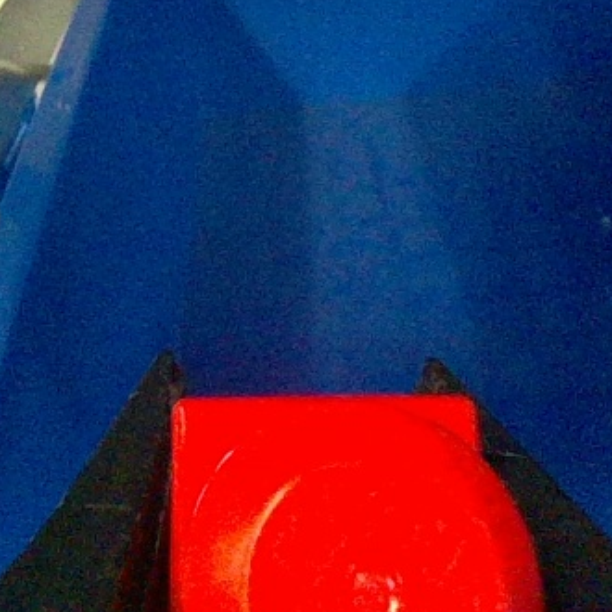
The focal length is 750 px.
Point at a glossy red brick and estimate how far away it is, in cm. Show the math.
Pixel: (338, 516)
Edge pixels: (171, 516), (522, 516)
Size in the image = 522 - 171 = 351 px
Actual size ~ 3.0 cm
Distance from the camera = focal length * actual size / size in the image = 750 * 3.0 / 351 = 6.4 cm
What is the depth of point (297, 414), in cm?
7.1
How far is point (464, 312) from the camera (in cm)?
39.6
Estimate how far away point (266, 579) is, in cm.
6.1
